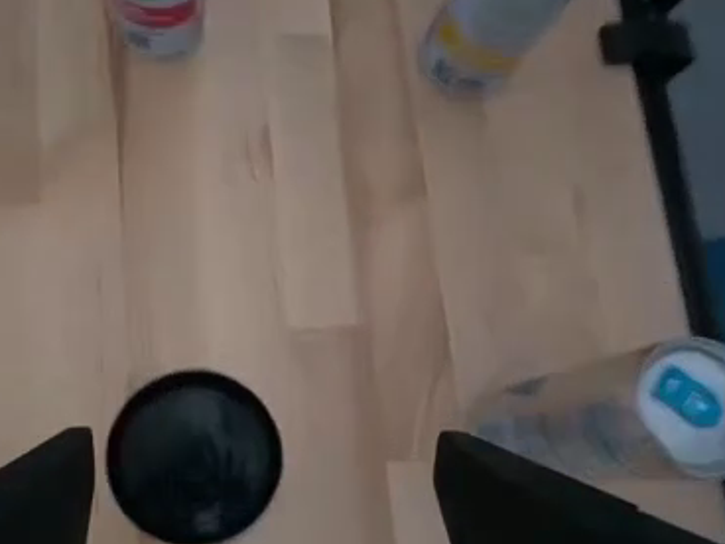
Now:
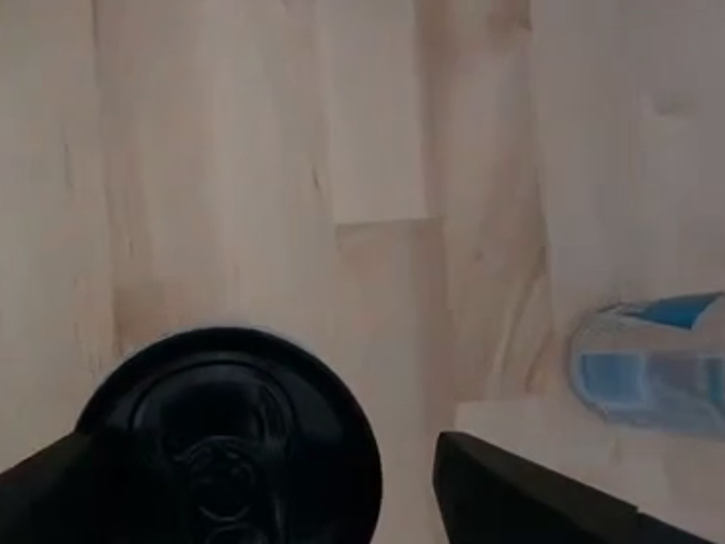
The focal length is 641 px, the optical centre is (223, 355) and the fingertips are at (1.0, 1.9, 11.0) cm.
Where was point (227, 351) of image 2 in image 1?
[204, 388]
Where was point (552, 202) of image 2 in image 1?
[451, 314]
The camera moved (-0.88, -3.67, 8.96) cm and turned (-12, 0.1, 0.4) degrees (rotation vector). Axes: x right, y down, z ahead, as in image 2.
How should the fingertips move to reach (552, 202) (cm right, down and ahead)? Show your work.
Same point in image 1: (451, 314)
Lens distortion: small
With the camera's turn undone = (451, 314) rotated by (12, -0.1, -0.4) degrees = (457, 174)
Shift in x = 457 - 552 = -95 px
Pixels from centre = 457 - 223 = 234 px
Depth = (focal length * move right - pixels from centre * move ahead) / shift = (641 * (-0.88) - 234 * 8.96) / (-95) = (-564.08 - 2096.64) / (-95) = -2660.72 / (-95) = 28.0 cm
Right of the camera ≈ 14.6 cm
Down from the camera ≈ -6.8 cm
Offset = (right, down, depth) - fingertips = (14.6, -6.8, 28.0) - (1.0, 1.9, 11.0) = (13.6, -8.7, 17.0) cm
Between the fingers? no
